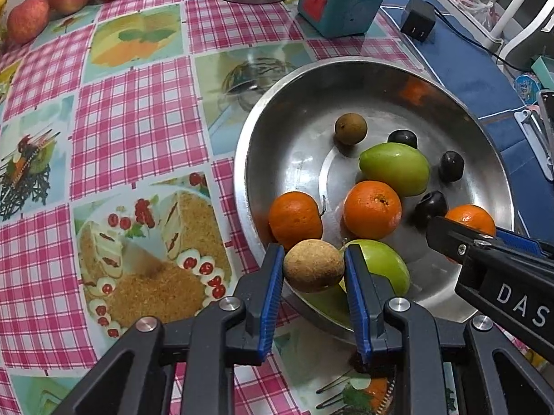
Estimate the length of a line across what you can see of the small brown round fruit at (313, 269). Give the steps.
Actual size ≈ 2.2 cm
Endpoints: (313, 239), (313, 292)
Size in pixels = 292 − 239 = 53 px
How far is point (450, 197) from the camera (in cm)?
22.5
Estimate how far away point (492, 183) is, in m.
0.218
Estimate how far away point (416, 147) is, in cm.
21.6
